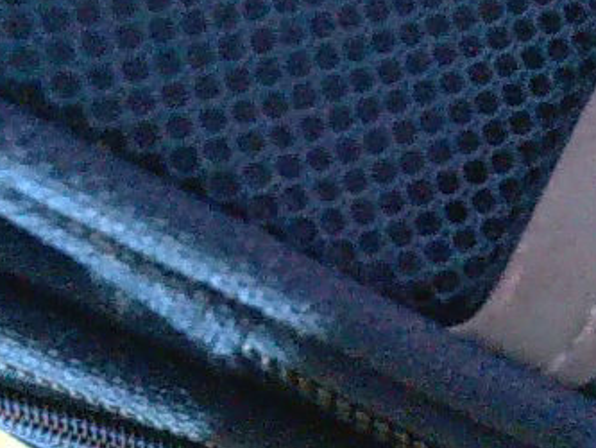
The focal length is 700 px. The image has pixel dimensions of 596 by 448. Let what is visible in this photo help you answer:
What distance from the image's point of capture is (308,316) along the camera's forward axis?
5.2 centimetres

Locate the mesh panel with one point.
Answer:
[228,36]

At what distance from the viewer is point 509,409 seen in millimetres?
52

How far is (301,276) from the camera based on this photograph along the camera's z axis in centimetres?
5.2

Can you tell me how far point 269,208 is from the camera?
55mm

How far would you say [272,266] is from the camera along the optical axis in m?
0.05
